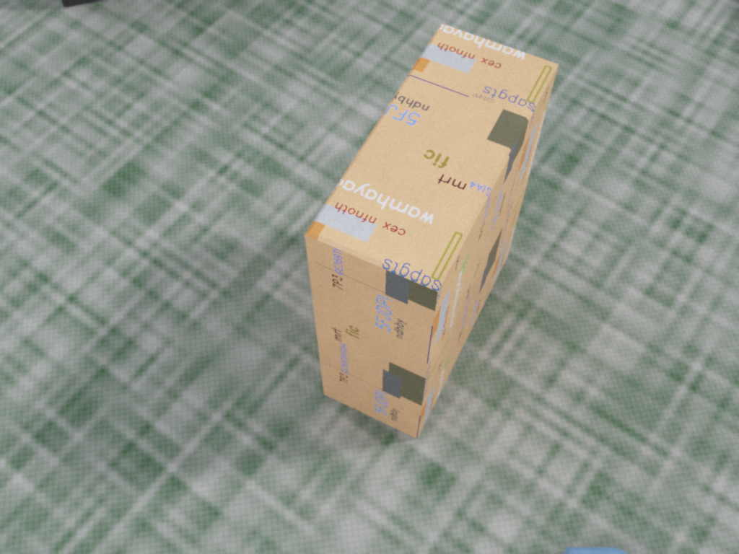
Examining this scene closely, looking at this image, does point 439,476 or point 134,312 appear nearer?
point 439,476

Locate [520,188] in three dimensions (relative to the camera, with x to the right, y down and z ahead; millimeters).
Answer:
(42, -25, 236)

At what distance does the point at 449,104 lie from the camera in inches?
7.77

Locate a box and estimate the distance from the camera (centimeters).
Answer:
(424, 224), 18.1 centimeters

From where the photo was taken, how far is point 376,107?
314 millimetres

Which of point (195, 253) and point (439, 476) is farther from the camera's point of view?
point (195, 253)

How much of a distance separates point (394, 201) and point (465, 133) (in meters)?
0.025

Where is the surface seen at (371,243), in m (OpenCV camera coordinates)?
(0.000, -0.007, 0.178)

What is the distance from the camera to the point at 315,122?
310mm

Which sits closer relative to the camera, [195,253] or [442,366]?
[442,366]

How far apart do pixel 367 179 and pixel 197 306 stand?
0.346 ft

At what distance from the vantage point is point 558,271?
278 mm

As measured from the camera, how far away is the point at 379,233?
0.179 m

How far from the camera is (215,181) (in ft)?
0.973

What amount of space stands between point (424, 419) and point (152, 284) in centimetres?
9.9

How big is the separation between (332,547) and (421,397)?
5.0cm

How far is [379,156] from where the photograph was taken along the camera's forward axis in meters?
0.190

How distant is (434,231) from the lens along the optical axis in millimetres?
180
